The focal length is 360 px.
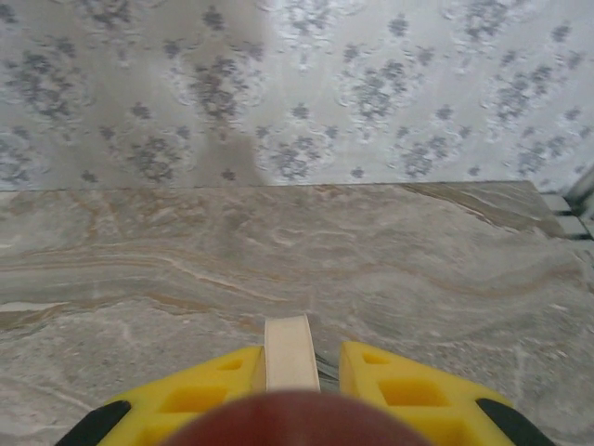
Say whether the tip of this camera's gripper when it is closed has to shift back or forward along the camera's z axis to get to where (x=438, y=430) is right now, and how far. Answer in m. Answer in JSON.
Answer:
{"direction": "back", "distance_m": 0.035}

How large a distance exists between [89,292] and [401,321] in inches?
8.85

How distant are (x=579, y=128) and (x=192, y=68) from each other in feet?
1.082

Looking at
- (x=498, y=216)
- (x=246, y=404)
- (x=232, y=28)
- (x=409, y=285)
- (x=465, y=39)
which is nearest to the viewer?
(x=246, y=404)

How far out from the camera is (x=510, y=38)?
246 millimetres

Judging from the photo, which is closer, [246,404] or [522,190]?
[246,404]

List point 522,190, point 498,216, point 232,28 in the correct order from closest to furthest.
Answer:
point 232,28
point 498,216
point 522,190

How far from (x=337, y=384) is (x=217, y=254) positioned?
0.130m

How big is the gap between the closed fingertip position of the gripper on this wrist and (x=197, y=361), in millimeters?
164

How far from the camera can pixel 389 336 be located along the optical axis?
25.4 centimetres

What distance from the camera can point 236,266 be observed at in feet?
0.916

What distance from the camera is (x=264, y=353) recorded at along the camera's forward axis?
0.088 meters

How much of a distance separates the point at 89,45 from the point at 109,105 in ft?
0.138

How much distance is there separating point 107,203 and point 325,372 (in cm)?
22.4

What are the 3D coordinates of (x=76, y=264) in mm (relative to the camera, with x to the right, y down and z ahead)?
(-166, 31, 269)

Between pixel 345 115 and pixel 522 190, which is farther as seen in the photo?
pixel 522 190

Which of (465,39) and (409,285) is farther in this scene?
(409,285)

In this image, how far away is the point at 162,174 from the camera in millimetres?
309

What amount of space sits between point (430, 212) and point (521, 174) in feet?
0.369

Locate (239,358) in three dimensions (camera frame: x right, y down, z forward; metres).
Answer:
(-0.013, 0.031, 0.082)

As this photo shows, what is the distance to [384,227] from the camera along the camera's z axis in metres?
0.314

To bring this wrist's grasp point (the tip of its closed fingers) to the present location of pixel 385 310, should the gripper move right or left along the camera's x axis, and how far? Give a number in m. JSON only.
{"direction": "right", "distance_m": 0.063}

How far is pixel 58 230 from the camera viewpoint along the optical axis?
28.5 centimetres

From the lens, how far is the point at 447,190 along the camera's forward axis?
13.69 inches

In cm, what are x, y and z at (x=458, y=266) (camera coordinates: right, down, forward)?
(13.1, 3.5, 29.5)

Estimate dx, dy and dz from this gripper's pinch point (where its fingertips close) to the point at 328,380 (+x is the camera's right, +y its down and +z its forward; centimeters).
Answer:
(1.8, 6.6, 14.0)

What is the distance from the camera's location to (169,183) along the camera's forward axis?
318 mm
